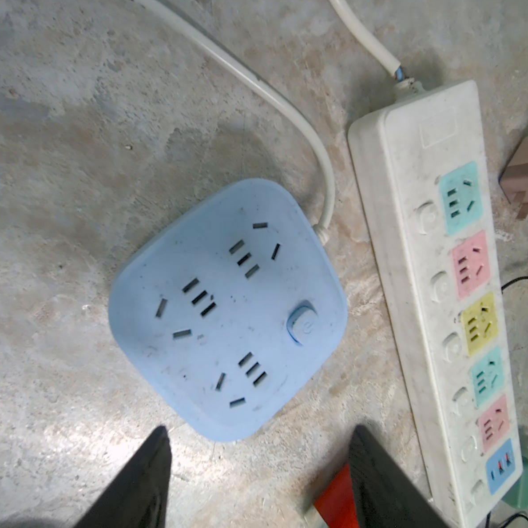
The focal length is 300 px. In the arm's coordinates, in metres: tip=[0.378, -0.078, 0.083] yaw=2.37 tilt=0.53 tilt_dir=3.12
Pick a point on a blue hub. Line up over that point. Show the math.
Blue hub: at (227, 313)
Spot straight below the gripper: (223, 378)
Error right in the picture ≈ 0.003 m
Error up in the picture ≈ 0.028 m
Picture right, in the arm's axes = (cos(yaw), sin(yaw)) = (cos(2.37), sin(2.37)) = (-0.717, 0.697)
Picture up, in the arm's axes = (-sin(yaw), cos(yaw)) = (-0.697, -0.717)
Move = error right × picture right + error up × picture up = 0.003 × (-0.717, 0.697) + 0.028 × (-0.697, -0.717) = (-0.022, -0.018) m
New position = tip + move = (0.378, -0.078) + (-0.022, -0.018) = (0.356, -0.096) m
Distance to move = √((-0.022)² + (-0.018)²) = 0.028 m
Lined up to begin with (within 0.02 m)? 0.028 ≥ 0.02, so no
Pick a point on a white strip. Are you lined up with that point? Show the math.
White strip: at (438, 295)
Spot straight below the gripper: (223, 378)
Error right in the picture ≈ 0.140 m
Error up in the picture ≈ 0.023 m
Picture right, in the arm's axes = (cos(yaw), sin(yaw)) = (cos(2.37), sin(2.37)) = (-0.717, 0.697)
Picture up, in the arm's axes = (-sin(yaw), cos(yaw)) = (-0.697, -0.717)
Move = error right × picture right + error up × picture up = 0.140 × (-0.717, 0.697) + 0.023 × (-0.697, -0.717) = (-0.116, 0.081) m
New position = tip + move = (0.378, -0.078) + (-0.116, 0.081) = (0.262, 0.003) m
Distance to move = √((-0.116)² + 0.081²) = 0.141 m
Lined up (within 0.02 m)? 0.141 ≥ 0.02, so no
